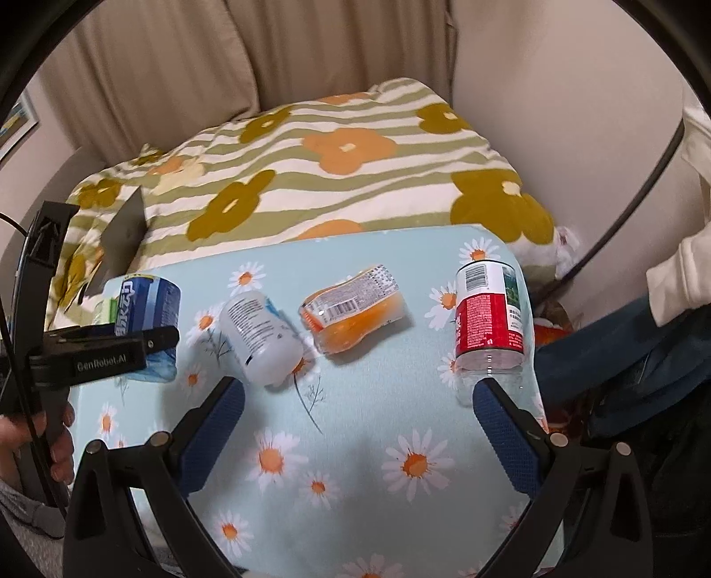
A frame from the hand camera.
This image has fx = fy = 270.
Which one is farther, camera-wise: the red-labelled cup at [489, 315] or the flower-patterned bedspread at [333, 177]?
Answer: flower-patterned bedspread
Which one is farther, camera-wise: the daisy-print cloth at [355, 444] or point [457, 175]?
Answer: point [457, 175]
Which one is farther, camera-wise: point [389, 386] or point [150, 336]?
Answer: point [389, 386]
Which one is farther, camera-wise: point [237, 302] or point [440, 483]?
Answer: point [237, 302]
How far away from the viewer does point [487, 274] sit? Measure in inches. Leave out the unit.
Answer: 9.1
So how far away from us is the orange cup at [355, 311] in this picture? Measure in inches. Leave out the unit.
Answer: 9.1
